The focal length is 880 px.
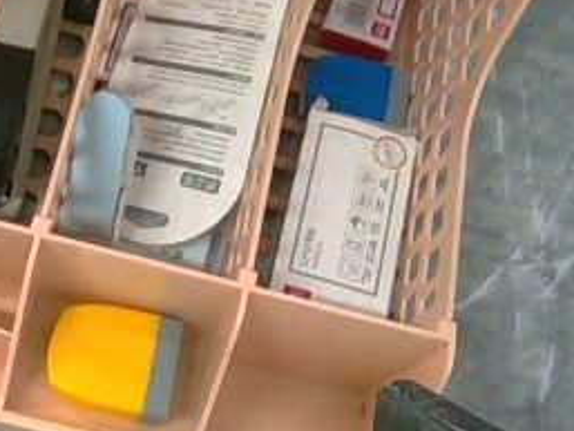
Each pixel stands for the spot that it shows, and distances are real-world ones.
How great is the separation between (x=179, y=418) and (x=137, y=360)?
0.032m

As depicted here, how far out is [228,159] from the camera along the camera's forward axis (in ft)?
1.336

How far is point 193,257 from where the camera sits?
40.4 cm

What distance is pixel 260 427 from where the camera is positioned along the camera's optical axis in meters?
0.395

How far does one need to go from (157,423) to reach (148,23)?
193 mm

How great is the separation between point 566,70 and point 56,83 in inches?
11.45

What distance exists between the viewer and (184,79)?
41.6cm

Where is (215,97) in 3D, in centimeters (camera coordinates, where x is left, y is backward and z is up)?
(3.4, -41.4, 5.5)

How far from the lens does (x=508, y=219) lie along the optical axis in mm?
486

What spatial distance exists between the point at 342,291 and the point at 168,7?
159 mm

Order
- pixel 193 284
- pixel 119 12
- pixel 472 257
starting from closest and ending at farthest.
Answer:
pixel 193 284 < pixel 119 12 < pixel 472 257

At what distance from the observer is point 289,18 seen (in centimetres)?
41.2

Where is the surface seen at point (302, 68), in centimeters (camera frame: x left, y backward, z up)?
(-0.7, -48.4, 7.8)

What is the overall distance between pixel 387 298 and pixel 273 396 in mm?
68

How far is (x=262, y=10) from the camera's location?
0.424 meters

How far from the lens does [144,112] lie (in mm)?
412

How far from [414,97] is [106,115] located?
176 mm

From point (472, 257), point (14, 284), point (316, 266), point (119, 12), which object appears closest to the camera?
point (14, 284)

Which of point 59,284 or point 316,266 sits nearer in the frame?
point 59,284

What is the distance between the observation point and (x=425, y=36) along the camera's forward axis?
0.481 meters

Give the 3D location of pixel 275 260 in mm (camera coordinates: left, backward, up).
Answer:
(6, -399, -20)

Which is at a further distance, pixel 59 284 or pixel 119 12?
pixel 119 12

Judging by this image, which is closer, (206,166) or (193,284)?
(193,284)
